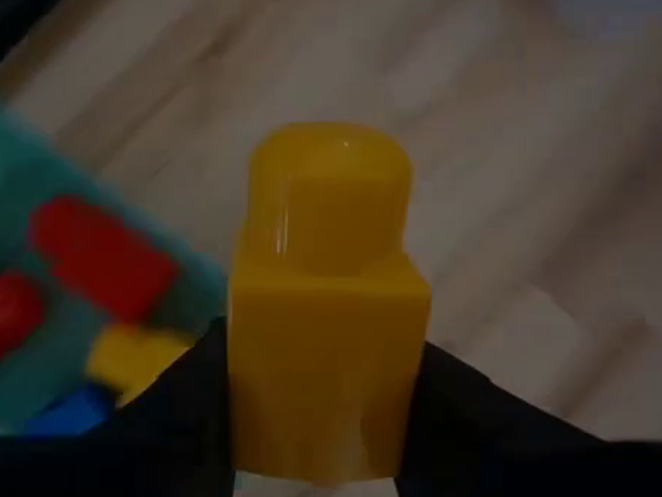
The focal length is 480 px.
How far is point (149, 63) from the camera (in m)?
0.217
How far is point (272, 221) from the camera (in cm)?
8.3
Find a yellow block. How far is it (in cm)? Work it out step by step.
Location: (328, 288)
Opposite edges: (316, 482), (343, 123)
Apparent size = sqrt((343 - 316)^2 + (482 - 123)^2) = 360 px
Real size ≈ 6.3 cm
Distance from the camera = focal length * real size / apparent size = 480 * 6.3 / 360 = 8.4 cm
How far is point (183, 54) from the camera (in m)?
0.218
